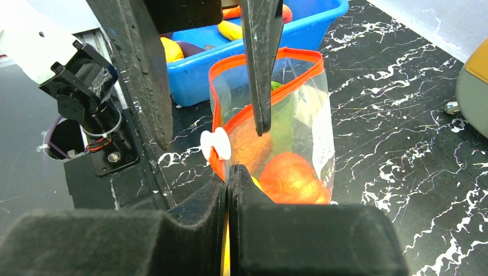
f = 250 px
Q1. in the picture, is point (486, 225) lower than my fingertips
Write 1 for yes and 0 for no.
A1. 1

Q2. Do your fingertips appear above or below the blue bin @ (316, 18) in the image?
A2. below

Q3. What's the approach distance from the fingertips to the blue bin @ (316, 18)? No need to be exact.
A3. 0.35 meters

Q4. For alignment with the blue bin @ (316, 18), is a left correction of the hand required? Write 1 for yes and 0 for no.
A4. 0

